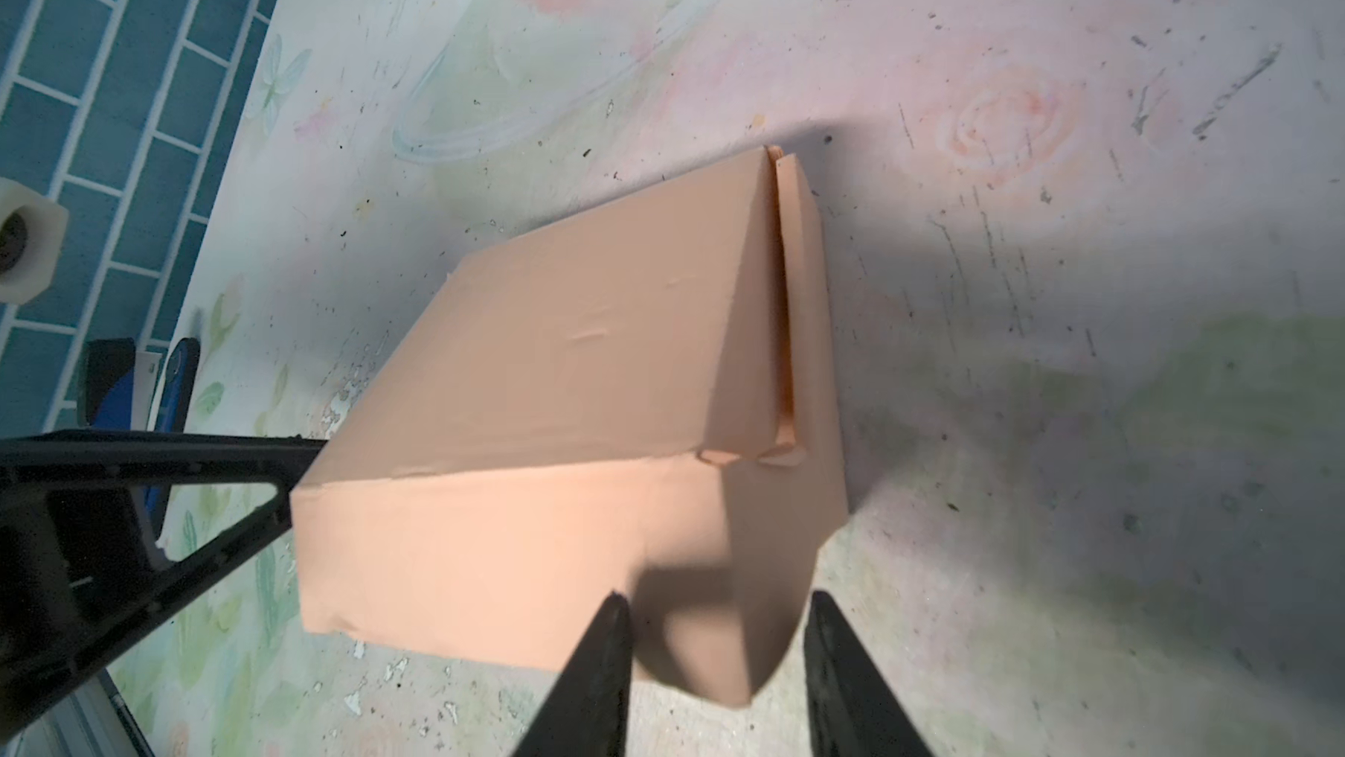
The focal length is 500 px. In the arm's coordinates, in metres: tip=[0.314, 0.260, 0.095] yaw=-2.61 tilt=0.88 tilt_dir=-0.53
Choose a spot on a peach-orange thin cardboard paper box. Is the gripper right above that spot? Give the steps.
Peach-orange thin cardboard paper box: at (590, 435)
Going straight down, the gripper lands at: (704, 619)
Offset right in the image: about -0.020 m
Offset up in the image: about 0.031 m
Image right, in the arm's axes = (cos(yaw), sin(yaw)) = (cos(-2.61), sin(-2.61)) = (-0.862, -0.507)
Image up, in the arm's axes = (-sin(yaw), cos(yaw)) = (0.507, -0.862)
Move = offset right * image right + offset up * image up = -0.020 * (-0.862, -0.507) + 0.031 * (0.507, -0.862) = (0.033, -0.017) m
New position = tip + move = (0.314, 0.260) + (0.033, -0.017) = (0.347, 0.243) m
Length of the move = sqrt(0.033^2 + (-0.017)^2) = 0.037 m
Lined up (within 0.02 m)? 0.037 >= 0.02, so no
